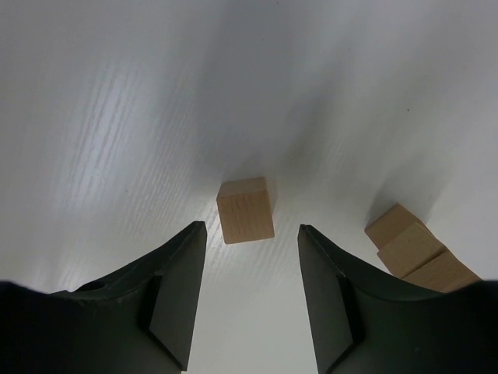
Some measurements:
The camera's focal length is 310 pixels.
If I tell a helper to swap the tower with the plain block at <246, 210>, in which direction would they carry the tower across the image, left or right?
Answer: Left
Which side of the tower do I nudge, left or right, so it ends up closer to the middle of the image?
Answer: Right
